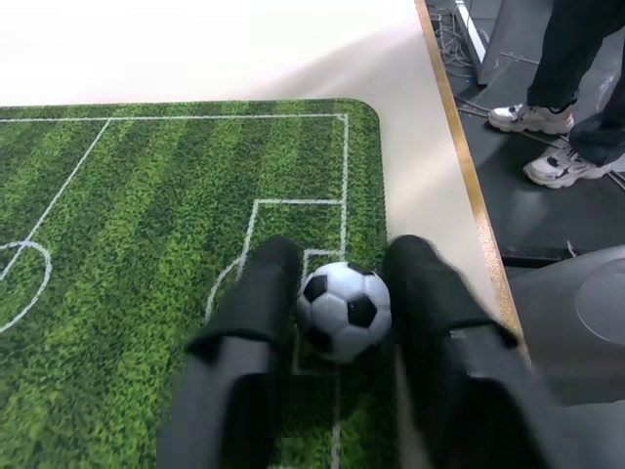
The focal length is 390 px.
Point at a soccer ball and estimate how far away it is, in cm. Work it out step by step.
Location: (344, 311)
Opposite edges: (344, 262), (344, 362)
Size in pixels = 362 - 262 = 100 px
True size ≈ 2.2 cm
Distance = focal length · true size / size in pixels = 390 · 2.2 / 100 = 8.6 cm
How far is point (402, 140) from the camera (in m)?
0.155
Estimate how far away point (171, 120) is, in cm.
17.5
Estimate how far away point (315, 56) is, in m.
0.211
